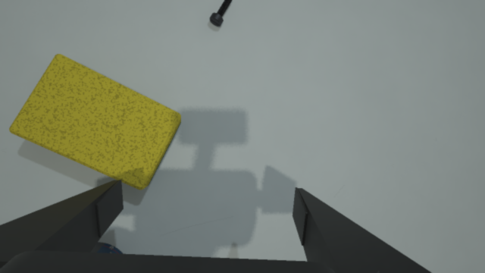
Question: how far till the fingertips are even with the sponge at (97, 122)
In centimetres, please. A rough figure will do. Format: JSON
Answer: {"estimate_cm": 5}

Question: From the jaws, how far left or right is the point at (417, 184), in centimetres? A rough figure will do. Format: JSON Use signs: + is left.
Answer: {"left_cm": -19}

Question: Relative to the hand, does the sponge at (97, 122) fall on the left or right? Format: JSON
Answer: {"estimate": "left"}

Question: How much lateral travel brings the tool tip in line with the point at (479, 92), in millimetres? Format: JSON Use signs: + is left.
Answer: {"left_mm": -277}

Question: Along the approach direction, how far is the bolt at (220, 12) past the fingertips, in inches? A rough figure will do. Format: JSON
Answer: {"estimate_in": 5}

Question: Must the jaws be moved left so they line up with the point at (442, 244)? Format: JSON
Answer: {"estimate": false}

